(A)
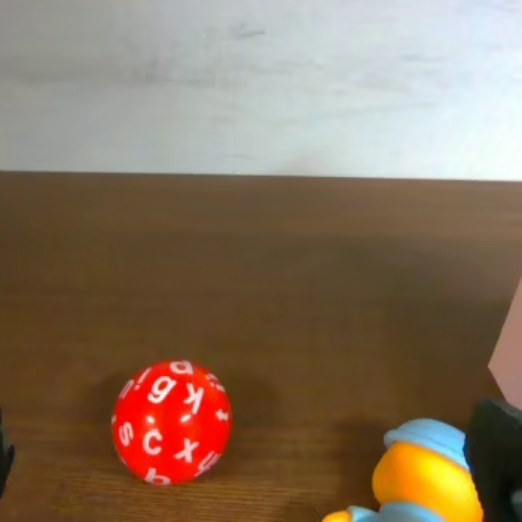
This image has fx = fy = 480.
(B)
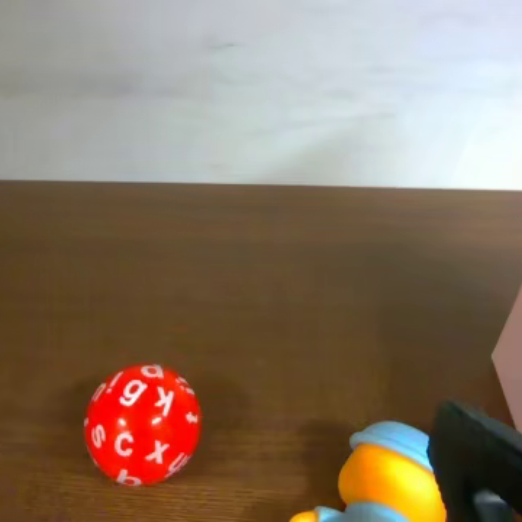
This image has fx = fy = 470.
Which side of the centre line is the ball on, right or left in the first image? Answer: left
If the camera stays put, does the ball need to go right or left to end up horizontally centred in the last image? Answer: right
